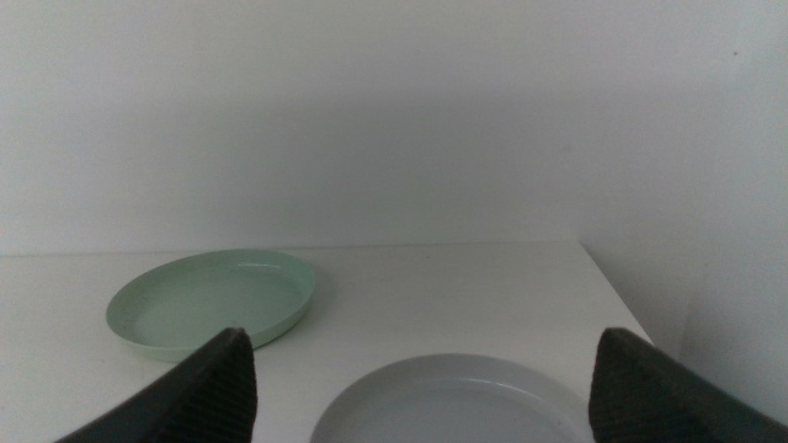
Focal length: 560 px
Input: Would moving the gripper 160 mm in its pointing direction leave it still before the grey bowl at (450, 400)? Yes or no?
Output: Yes.
Input: How far should the hand move laterally to line up with the grey bowl at (450, 400) in mm?
Output: 32 right
